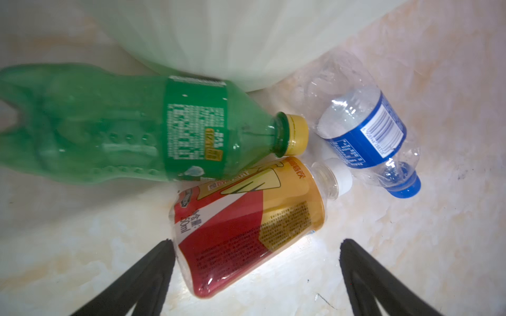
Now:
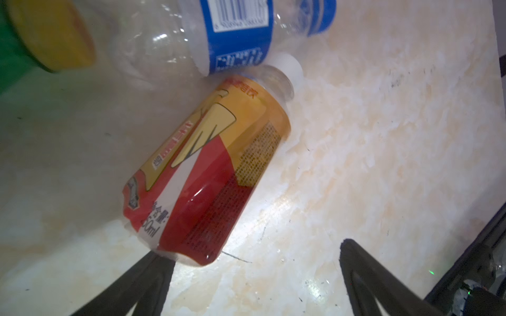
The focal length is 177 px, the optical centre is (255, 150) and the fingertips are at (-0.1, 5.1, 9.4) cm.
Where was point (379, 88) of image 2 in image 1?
[449, 179]
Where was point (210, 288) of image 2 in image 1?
out of view
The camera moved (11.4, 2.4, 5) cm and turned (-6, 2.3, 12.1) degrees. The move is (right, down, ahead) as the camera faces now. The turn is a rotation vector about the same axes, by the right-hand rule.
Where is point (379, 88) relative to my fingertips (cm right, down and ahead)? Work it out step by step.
In image 1: (449, 179)
Lens distortion: small
With the camera's turn undone = (449, 179) rotated by (6, -2.3, -12.1) degrees = (434, 121)
Parallax in x = 434 - 379 = 55 px
Pixels from centre = 434 - 255 = 179 px
Depth = (focal length · move right - pixels from centre · move ahead) / parallax = (177 · 11.4 - 179 · 5) / 55 = (2017.8 - 895) / 55 = 1122.8 / 55 = 20.4 cm
Right of the camera ≈ 14.3 cm
Down from the camera ≈ -6.7 cm
From the fingertips = (right, down, depth) - fingertips = (14.3, -6.7, 20.4) - (-0.1, 5.1, 9.4) = (14.4, -11.8, 11.0) cm
Between the fingers? no
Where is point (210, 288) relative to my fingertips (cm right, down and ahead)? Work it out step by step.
In image 1: out of view, so can't triangulate
Depth ≈ 15.0 cm
Right of the camera ≈ -3.9 cm
Down from the camera ≈ 11.0 cm
From the fingertips = (right, down, depth) - fingertips = (-3.9, 11.0, 15.0) - (-0.1, 5.1, 9.4) = (-3.8, 5.9, 5.6) cm
Between the fingers? no
